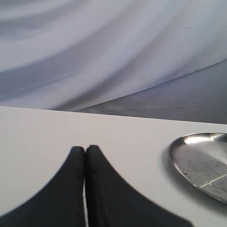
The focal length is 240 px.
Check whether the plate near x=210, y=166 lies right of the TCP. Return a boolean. true
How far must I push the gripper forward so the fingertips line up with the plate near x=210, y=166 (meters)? 0.291 meters
